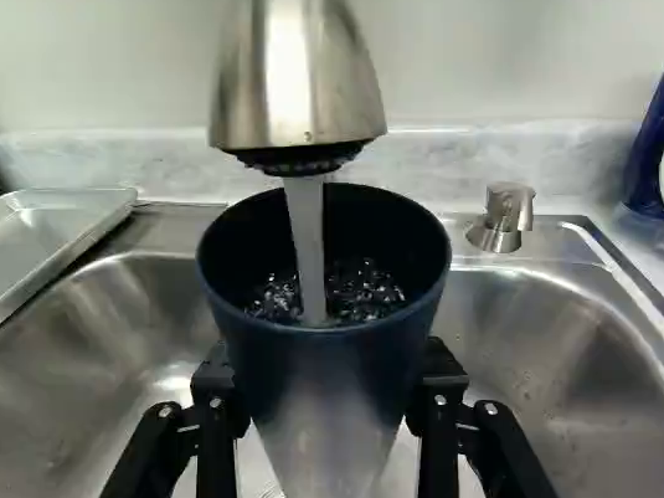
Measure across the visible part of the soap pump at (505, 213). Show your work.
True span ~ 6.8 cm
Edge pixels: (489, 250), (519, 185)
Span in pixels = sqrt((519 - 489)**2 + (250 - 185)**2) = 72 px
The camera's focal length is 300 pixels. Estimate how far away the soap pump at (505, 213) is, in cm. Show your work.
Depth = focal length * true span / span in pixels = 300 * 6.8 / 72 = 28.3 cm
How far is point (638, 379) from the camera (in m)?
0.22
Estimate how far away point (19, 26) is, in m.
0.34
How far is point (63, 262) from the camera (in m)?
0.31
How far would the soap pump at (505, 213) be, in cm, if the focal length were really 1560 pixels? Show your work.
Depth = focal length * true span / span in pixels = 1560 * 6.8 / 72 = 147.3 cm
